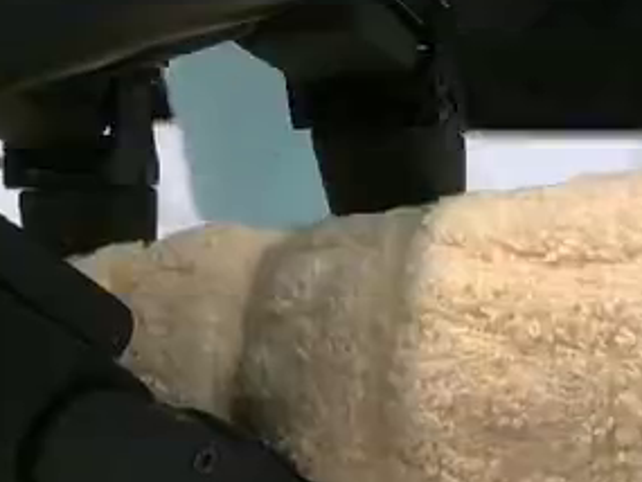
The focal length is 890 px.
Where along the depth axis is point (x=582, y=41), counting from the camera? (Unit: cm)

81.3 centimetres

Distance of point (x=532, y=456) from the lens? (Unit: cm)

10.7 centimetres

How far from the camera would you say point (x=571, y=145) is? (Unit: cm)

45.3 centimetres

